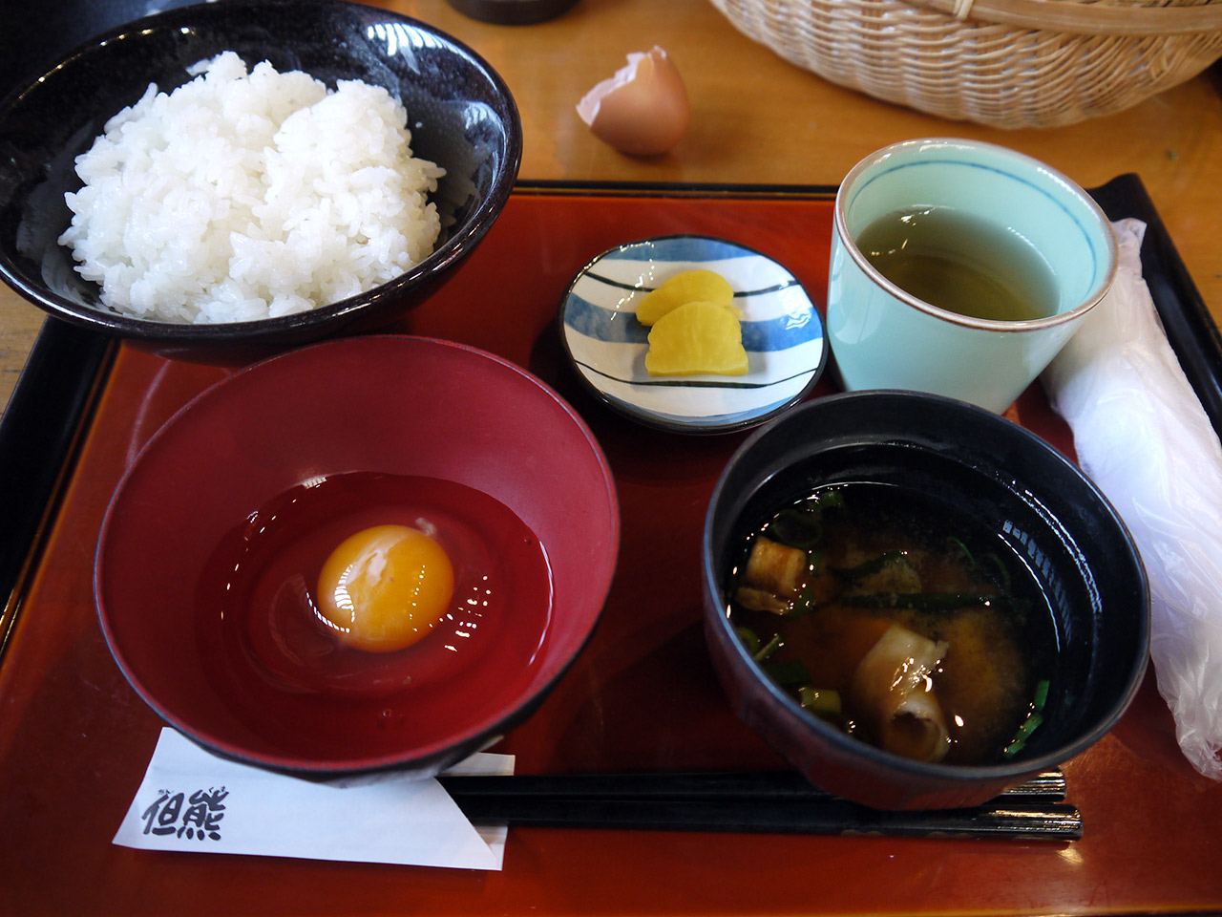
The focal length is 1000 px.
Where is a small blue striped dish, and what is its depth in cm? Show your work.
Pixel: (692, 395)
Endpoints: (559, 314), (826, 356)
Size in pixels = √((826 − 559)² + (356 − 314)²) = 270 px
Real size ≈ 8.6 cm
Depth = focal length × real size / size in pixels = 1000 × 8.6 / 270 = 31.9 cm
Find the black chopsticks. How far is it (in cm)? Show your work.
Pixel: (751, 804)
Endpoints: (444, 785), (1079, 820)
Size in pixels = √((1079 − 444)² + (820 − 785)²) = 636 px
Real size ≈ 14.7 cm
Depth = focal length × real size / size in pixels = 1000 × 14.7 / 636 = 23.1 cm
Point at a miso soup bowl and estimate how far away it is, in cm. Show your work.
Pixel: (981, 493)
Endpoints: (732, 459), (1135, 691)
Size in pixels = √((1135 − 732)² + (691 − 459)²) = 465 px
Real size ≈ 10.9 cm
Depth = focal length × real size / size in pixels = 1000 × 10.9 / 465 = 23.4 cm
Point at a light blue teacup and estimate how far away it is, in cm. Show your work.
Pixel: (941, 334)
Endpoints: (833, 353), (1085, 192)
Size in pixels = √((1085 − 833)² + (353 − 192)²) = 299 px
Real size ≈ 8.6 cm
Depth = focal length × real size / size in pixels = 1000 × 8.6 / 299 = 28.8 cm
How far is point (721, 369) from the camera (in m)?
0.31
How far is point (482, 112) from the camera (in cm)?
30.5
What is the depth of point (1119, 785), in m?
0.24
